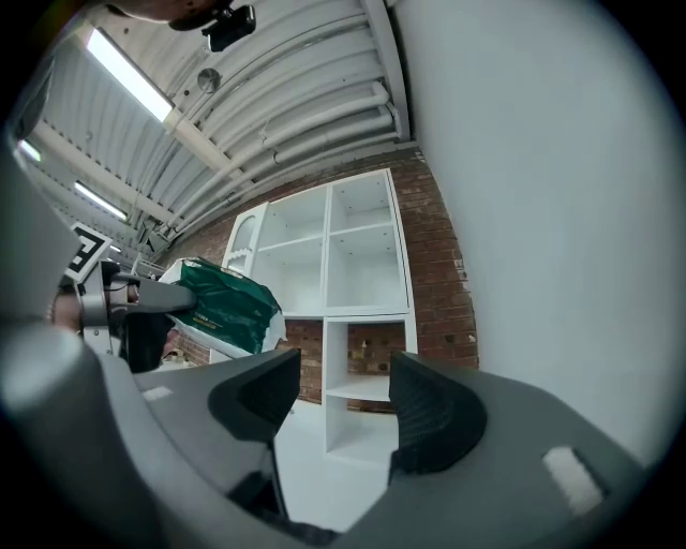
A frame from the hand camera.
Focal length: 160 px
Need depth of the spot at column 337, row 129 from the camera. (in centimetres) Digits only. 95.7
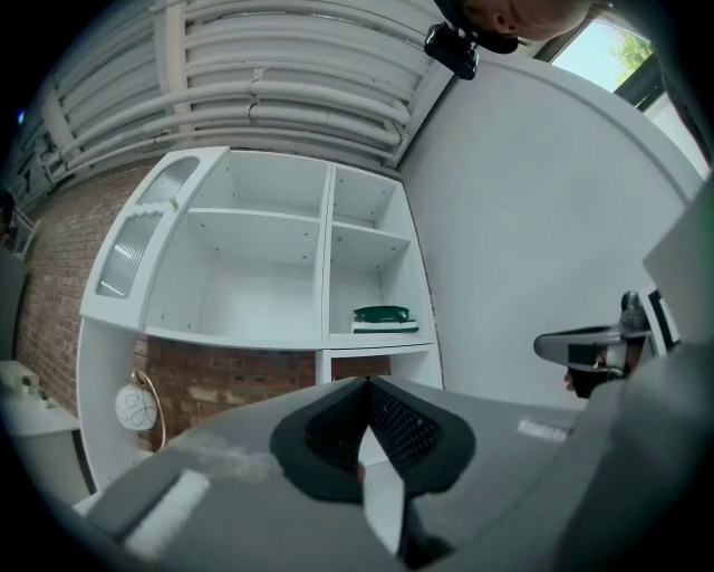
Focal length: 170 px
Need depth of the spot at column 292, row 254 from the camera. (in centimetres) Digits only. 53.8
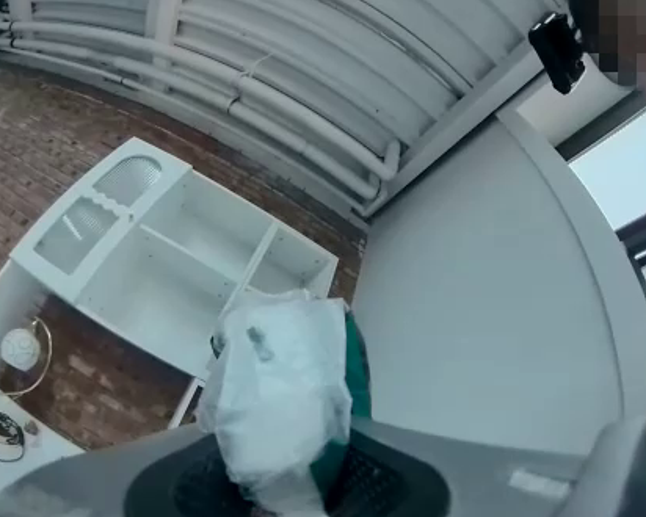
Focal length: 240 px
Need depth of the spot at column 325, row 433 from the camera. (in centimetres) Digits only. 6.9
